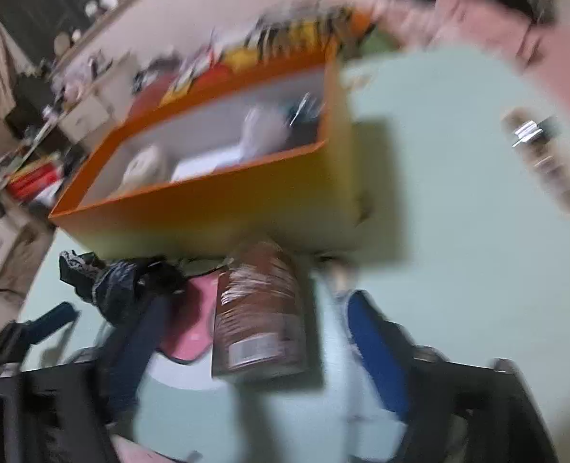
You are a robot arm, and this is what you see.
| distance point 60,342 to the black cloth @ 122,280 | 5 inches |
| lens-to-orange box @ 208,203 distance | 6 inches |
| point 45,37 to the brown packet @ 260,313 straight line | 83 inches |
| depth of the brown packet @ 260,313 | 5 inches |
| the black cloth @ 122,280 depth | 7 inches |
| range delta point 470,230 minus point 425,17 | -12 inches |
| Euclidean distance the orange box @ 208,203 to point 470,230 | 6 inches |
